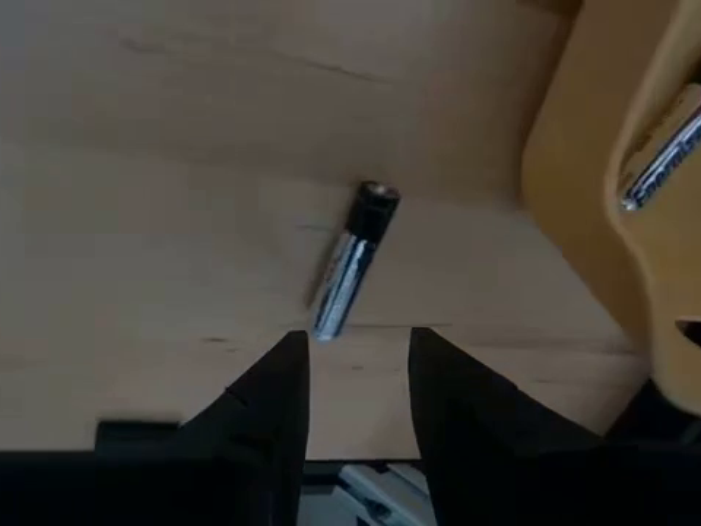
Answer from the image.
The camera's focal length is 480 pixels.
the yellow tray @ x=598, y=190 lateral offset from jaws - right 4.2cm
